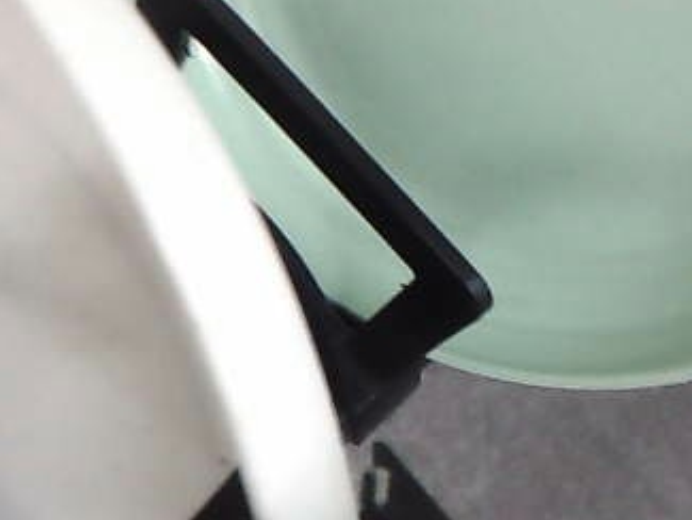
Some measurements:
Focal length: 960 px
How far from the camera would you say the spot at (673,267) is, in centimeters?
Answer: Approx. 22.0 centimeters
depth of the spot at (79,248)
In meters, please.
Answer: Approx. 0.130 meters
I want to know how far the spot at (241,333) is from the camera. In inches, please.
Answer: Approx. 3.2 inches
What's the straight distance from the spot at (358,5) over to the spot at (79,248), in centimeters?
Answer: Approx. 13.7 centimeters
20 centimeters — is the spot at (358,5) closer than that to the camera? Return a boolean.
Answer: False
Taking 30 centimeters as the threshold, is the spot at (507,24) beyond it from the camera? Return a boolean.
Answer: False
